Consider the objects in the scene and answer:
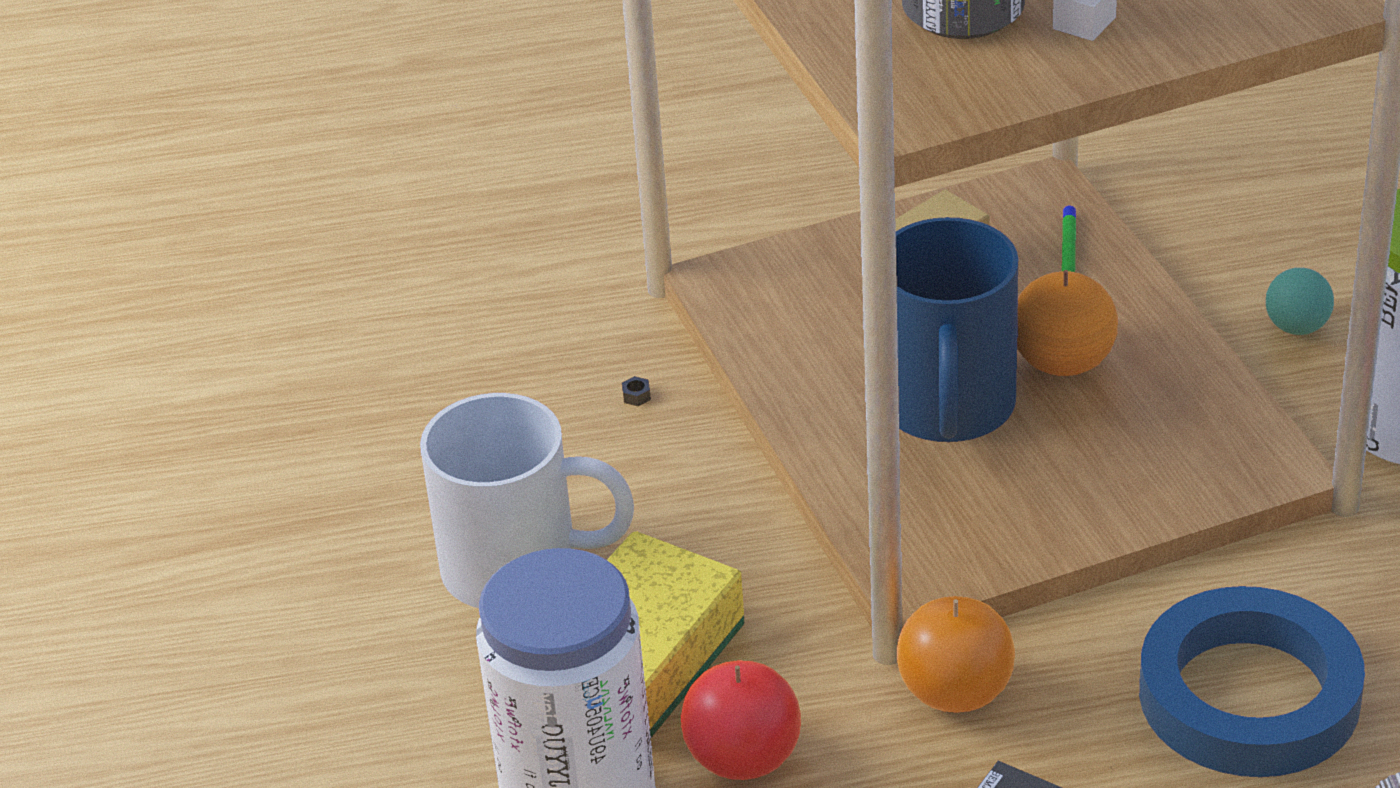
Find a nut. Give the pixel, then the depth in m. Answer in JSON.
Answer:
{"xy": [636, 386], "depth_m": 1.729}

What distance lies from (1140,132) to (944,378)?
388 mm

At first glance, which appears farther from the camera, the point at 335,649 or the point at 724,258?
the point at 724,258

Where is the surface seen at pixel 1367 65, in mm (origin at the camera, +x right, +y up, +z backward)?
(442, 218, -1944)

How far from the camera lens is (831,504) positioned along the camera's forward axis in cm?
162.1

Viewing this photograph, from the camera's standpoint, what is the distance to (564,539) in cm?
159.3

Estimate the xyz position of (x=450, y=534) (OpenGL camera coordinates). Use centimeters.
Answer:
(-13.4, -7.5, -157.2)

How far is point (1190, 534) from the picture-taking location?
1587mm

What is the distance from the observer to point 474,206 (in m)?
1.881

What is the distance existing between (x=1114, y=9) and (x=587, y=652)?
40.2 centimetres

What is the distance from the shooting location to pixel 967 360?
1.617 metres

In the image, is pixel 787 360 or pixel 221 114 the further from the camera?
pixel 221 114

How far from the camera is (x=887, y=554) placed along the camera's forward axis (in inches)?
58.94

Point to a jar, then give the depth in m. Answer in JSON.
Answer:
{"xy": [564, 674], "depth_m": 1.372}

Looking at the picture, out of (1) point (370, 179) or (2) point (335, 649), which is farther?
(1) point (370, 179)

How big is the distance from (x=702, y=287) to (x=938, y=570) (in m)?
0.285

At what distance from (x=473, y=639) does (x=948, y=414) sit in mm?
284

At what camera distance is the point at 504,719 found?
4.603 ft

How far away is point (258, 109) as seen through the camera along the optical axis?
1979mm
